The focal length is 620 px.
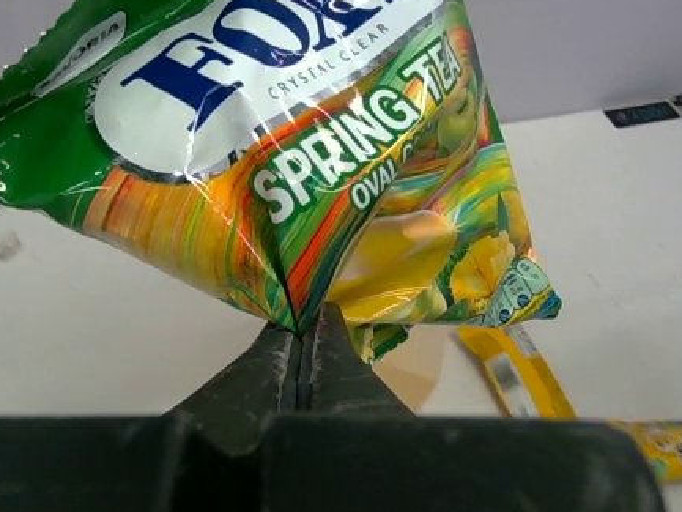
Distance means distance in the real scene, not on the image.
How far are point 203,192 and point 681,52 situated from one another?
842 millimetres

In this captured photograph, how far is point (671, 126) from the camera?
31.80 inches

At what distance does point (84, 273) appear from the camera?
22.33 inches

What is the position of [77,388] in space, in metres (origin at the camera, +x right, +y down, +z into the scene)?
(-0.217, 0.109, 0.507)

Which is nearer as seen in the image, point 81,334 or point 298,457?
point 298,457

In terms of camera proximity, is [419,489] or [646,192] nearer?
[419,489]

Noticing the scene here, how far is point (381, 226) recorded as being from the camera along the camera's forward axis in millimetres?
145

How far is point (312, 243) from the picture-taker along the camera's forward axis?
119mm

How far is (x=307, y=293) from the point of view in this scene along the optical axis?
121 millimetres

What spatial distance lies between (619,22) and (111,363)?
2.115ft

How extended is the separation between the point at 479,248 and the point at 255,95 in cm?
7.7

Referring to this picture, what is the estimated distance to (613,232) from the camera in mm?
685

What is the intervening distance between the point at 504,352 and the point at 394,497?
1.793 ft

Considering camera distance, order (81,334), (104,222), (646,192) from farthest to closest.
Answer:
1. (646,192)
2. (81,334)
3. (104,222)

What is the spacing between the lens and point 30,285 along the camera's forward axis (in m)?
0.553

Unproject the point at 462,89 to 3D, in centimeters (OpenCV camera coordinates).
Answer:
(2.7, -3.7, 13.8)

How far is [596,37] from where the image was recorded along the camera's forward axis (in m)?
0.700

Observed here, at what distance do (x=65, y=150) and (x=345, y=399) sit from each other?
70 mm

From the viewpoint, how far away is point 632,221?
2.291 feet

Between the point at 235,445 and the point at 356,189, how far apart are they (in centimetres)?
6.5

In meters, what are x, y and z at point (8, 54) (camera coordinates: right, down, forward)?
(-0.264, -0.160, 0.483)

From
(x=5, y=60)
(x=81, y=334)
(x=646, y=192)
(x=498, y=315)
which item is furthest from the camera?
(x=646, y=192)

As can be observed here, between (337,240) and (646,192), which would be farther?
(646,192)
